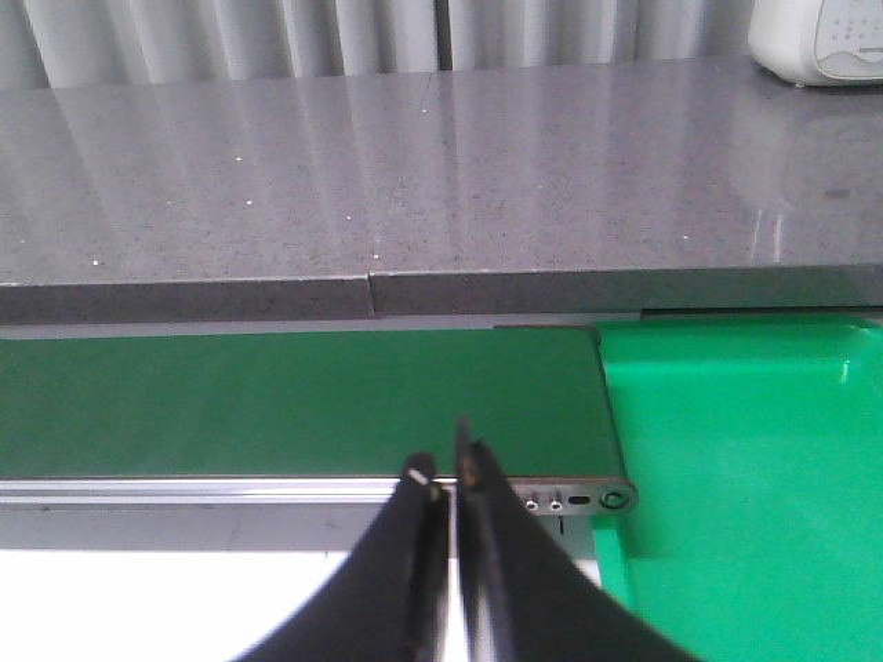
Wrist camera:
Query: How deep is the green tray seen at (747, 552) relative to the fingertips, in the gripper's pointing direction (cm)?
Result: 25 cm.
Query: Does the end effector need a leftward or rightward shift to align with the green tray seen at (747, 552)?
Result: Right.
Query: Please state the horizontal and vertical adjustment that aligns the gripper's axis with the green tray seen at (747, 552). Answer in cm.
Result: Right: 19 cm, down: 21 cm.
